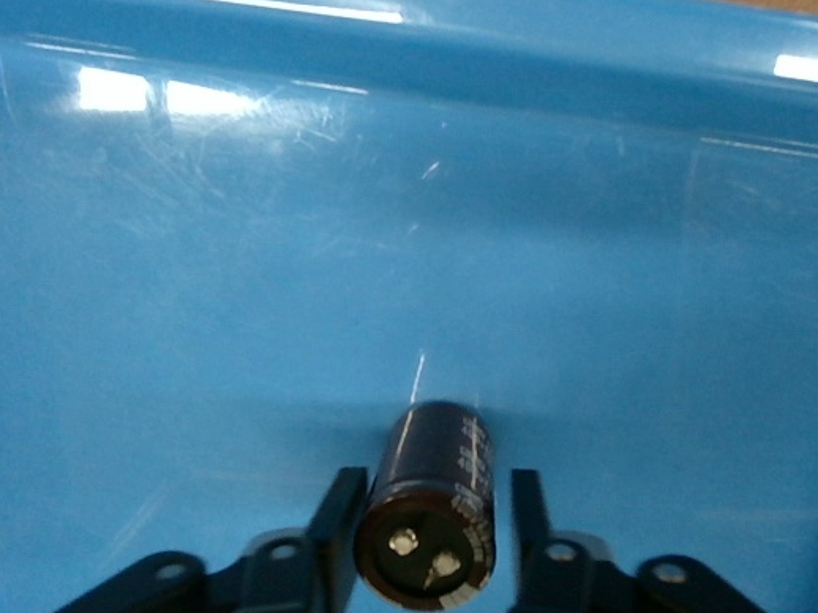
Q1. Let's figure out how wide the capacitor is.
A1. About 2.7 centimetres.

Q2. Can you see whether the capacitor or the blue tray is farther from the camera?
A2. The blue tray.

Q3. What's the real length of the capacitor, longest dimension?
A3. About 5.1 centimetres.

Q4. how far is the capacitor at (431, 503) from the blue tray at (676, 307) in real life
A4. About 8.2 centimetres.

